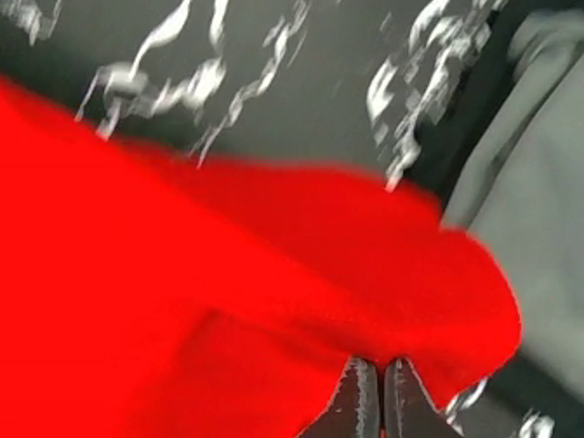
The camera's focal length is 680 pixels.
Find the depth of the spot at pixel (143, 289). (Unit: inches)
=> Approximately 11.4 inches.
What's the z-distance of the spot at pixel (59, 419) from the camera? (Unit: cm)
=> Estimated at 28.8 centimetres.
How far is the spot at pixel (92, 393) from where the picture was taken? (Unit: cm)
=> Its depth is about 28.9 centimetres.
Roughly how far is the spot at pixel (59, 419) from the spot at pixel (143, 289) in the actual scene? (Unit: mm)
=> Around 64 millimetres, point to point.
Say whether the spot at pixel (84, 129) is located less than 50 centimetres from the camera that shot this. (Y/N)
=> Y
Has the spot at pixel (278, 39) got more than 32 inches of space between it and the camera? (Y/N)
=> N
